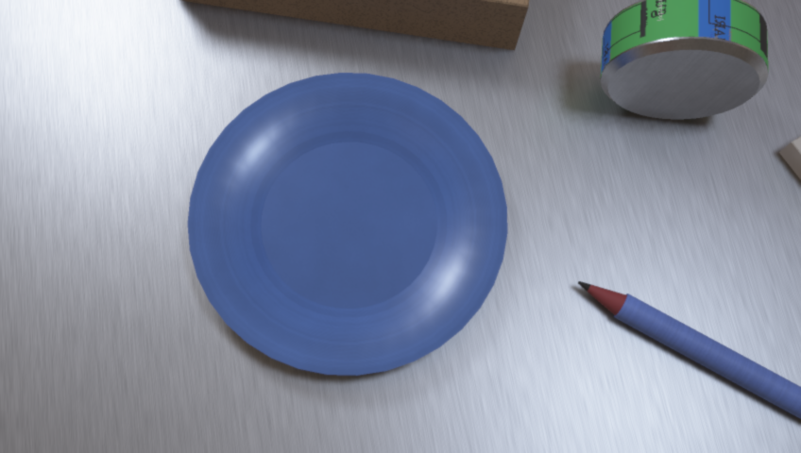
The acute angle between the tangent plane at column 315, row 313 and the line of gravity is 65°.
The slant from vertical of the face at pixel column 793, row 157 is 0°.
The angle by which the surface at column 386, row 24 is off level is 90°.
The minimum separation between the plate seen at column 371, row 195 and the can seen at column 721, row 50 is 7.2 cm.
